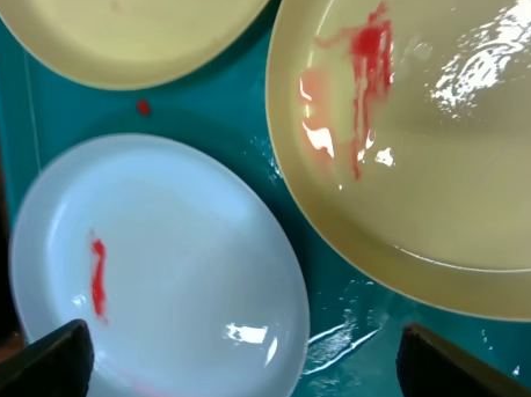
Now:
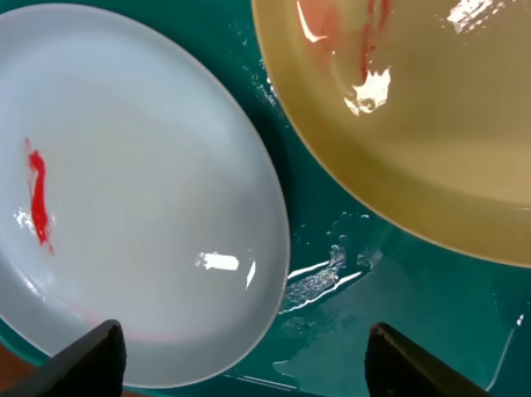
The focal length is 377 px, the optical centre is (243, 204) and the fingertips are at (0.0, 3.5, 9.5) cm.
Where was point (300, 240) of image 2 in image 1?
[318, 306]
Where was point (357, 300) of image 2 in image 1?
[372, 358]
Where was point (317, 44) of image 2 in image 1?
[318, 152]
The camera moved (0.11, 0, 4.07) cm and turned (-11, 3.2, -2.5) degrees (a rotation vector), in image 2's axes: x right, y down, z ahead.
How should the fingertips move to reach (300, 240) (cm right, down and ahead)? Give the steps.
Same point in image 1: (318, 306)
Lens distortion: small
Without the rotation = (318, 306) rotated by (11, -3.2, 2.5) degrees = (291, 233)
Shift in x = 291 - 300 = -9 px, too small to triangulate
Estimated depth ≈ 17.2 cm
Right of the camera = (x - centre x) * depth / focal length = (300 - 243) * 17.2 / 377 = 2.6 cm
Down from the camera = (y - centre y) * depth / focal length = (240 - 204) * 17.2 / 377 = 1.6 cm
Offset = (right, down, depth) - fingertips = (2.6, 1.6, 17.2) - (0.0, 3.5, 9.5) = (2.6, -1.9, 7.7) cm
Is that point where the fingertips would close? no
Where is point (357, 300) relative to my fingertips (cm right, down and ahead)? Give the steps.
Same point in image 1: (372, 358)
Lens distortion: small
Without the rotation = (372, 358) rotated by (11, -3.2, 2.5) degrees = (337, 282)
Shift in x = 337 - 357 = -20 px
Pixels from centre = 337 - 243 = 94 px
Depth = (focal length * move right - pixels from centre * move ahead) / shift = (377 * 0.11 - 94 * 4.07) / (-20) = (41.47 - 382.58) / (-20) = -341.11 / (-20) = 17.1 cm
Right of the camera = (x - centre x) * depth / focal length = (357 - 243) * 17.1 / 377 = 5.2 cm
Down from the camera = (y - centre y) * depth / focal length = (300 - 204) * 17.1 / 377 = 4.4 cm
Offset = (right, down, depth) - fingertips = (5.2, 4.4, 17.1) - (0.0, 3.5, 9.5) = (5.2, 0.9, 7.6) cm
Is that point where the fingertips would close? no
